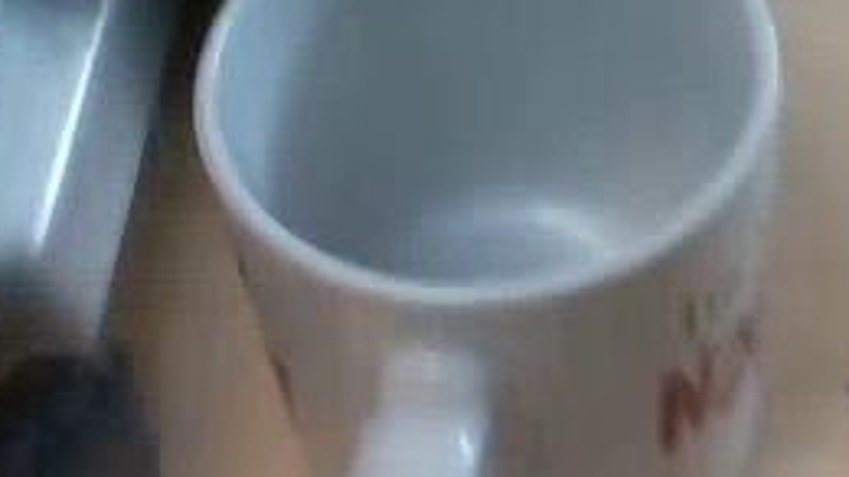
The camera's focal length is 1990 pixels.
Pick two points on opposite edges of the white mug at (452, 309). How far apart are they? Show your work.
Actual size ≈ 7.2 cm
Edge pixels: (271, 353), (766, 233)
Size in the image = √((766 − 271)² + (353 − 233)²) = 509 px
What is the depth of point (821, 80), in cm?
39.5
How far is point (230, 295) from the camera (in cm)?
37.1
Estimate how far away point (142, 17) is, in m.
0.370
